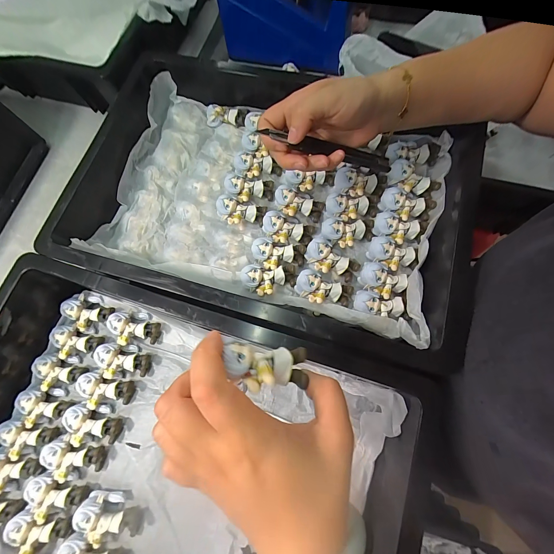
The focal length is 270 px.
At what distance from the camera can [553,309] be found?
0.634 feet

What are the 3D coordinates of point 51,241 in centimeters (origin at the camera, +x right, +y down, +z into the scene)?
(-24.6, -3.9, 29.2)

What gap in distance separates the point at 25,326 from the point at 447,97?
53.6 centimetres

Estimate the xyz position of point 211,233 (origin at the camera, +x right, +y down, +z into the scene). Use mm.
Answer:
(-85, -56, 350)

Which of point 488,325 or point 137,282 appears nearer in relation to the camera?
point 488,325

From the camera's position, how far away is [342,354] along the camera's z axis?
0.785ft

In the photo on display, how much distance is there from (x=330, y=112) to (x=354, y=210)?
0.127 m

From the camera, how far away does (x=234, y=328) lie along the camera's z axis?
0.254 m

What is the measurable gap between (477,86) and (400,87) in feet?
0.285

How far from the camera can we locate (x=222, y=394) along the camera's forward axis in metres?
0.126

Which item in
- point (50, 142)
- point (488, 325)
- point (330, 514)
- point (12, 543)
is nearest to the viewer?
point (330, 514)

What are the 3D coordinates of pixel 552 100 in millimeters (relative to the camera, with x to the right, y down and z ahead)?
(269, -172, 263)

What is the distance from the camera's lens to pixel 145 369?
32.4cm

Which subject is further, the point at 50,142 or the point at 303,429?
the point at 50,142

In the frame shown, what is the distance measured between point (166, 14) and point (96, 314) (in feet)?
1.404

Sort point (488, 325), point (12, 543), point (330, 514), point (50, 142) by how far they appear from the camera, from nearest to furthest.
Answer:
point (330, 514) < point (488, 325) < point (12, 543) < point (50, 142)

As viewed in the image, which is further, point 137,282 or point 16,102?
point 16,102

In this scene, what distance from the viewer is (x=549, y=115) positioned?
10.77 inches

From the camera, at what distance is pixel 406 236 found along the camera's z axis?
12.68 inches

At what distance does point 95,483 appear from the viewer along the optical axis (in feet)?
0.982

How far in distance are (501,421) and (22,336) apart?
495 millimetres

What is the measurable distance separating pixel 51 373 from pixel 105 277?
0.484 ft

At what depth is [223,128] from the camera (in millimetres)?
389
